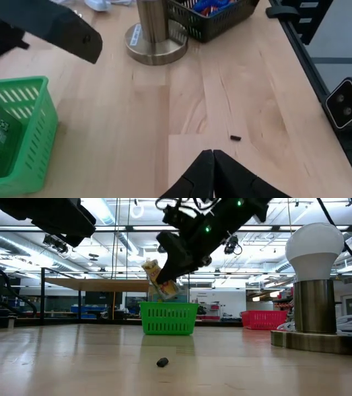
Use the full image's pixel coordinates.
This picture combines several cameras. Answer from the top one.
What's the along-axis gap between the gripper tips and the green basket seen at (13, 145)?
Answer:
The green basket seen at (13, 145) is 0.116 m ahead.
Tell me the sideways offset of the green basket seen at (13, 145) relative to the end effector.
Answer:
0.208 m to the left to line up with the green basket seen at (13, 145).
